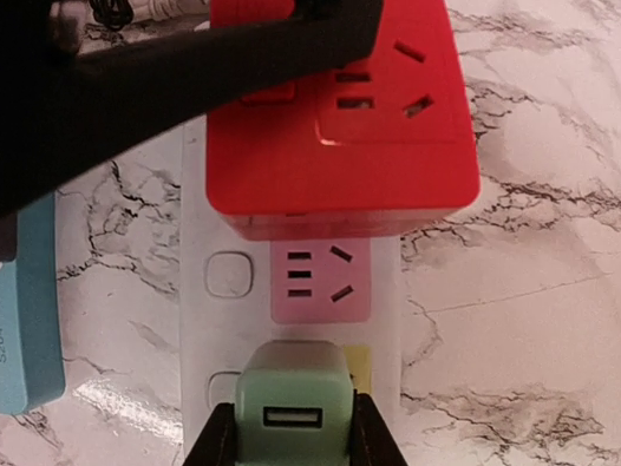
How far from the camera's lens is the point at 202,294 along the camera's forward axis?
0.134m

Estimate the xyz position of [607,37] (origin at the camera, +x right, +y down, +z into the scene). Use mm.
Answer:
(194, -120, 192)

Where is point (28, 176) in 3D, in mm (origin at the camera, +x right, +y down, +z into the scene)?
(-28, -5, 33)

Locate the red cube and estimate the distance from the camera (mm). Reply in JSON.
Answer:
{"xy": [340, 170], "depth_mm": 81}

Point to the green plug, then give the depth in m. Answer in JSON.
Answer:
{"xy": [294, 407], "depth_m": 0.086}

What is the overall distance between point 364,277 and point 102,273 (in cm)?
11.2

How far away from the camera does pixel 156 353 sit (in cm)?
16.0

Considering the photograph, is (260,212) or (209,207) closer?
(260,212)

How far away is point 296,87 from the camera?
0.082 metres

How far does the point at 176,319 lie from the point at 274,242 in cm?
6.1

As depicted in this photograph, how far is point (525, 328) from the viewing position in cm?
17.0

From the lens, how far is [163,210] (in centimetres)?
16.7

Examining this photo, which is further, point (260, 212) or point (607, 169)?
point (607, 169)

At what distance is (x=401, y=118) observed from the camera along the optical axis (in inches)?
3.28

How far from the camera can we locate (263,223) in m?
0.091

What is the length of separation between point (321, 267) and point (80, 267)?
109mm

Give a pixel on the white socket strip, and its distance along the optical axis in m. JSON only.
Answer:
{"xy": [197, 323], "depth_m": 0.133}

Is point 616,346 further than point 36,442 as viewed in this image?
Yes

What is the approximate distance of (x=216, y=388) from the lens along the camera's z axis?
13.1 cm
